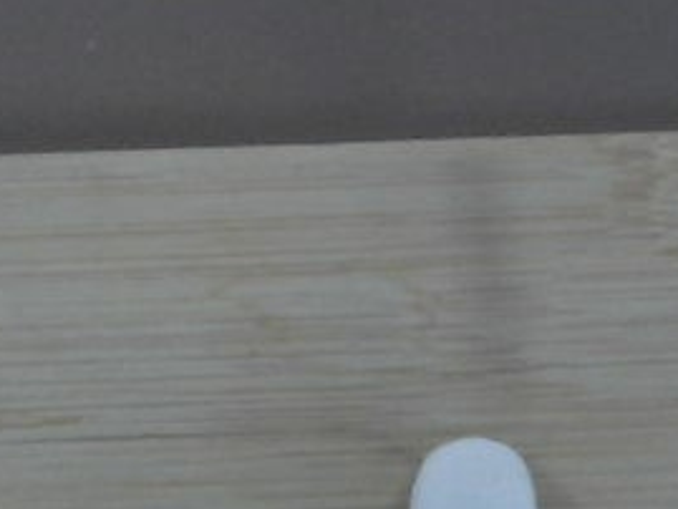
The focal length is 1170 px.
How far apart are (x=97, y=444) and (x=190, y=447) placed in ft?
0.043

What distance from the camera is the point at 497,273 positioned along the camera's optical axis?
0.168 m

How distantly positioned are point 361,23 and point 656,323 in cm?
6.6

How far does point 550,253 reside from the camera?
168 millimetres

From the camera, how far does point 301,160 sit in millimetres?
171

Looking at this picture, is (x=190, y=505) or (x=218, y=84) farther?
(x=218, y=84)

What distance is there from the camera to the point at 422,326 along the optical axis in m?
0.168

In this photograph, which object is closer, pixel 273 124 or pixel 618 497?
pixel 618 497

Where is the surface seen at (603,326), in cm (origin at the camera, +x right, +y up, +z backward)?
(3.8, -1.0, -16.7)

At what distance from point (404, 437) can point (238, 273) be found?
0.110 ft

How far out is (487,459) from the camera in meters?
0.156

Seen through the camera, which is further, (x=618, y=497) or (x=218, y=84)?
(x=218, y=84)

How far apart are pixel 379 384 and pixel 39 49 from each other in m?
0.077

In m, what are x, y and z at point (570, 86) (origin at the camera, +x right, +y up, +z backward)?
(0.037, 0.027, -0.184)

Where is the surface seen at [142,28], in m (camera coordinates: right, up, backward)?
(-0.031, 0.036, -0.189)

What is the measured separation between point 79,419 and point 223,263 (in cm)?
3.0

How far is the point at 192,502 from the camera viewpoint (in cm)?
16.7

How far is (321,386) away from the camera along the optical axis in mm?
168

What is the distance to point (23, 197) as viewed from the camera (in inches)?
6.80

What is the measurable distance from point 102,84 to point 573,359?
0.279 ft

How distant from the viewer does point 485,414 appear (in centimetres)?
16.6
